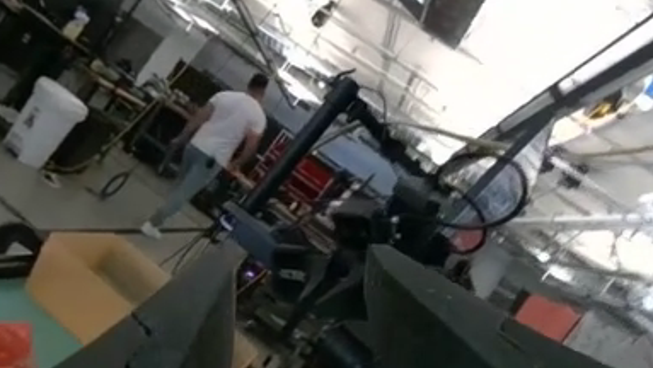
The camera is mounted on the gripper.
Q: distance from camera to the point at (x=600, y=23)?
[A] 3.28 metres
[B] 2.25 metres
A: A
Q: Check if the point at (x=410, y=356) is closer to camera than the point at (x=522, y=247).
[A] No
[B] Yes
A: B
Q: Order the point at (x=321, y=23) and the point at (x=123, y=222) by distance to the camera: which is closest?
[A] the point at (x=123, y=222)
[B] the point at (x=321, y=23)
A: A
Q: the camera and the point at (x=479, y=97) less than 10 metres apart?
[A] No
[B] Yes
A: B
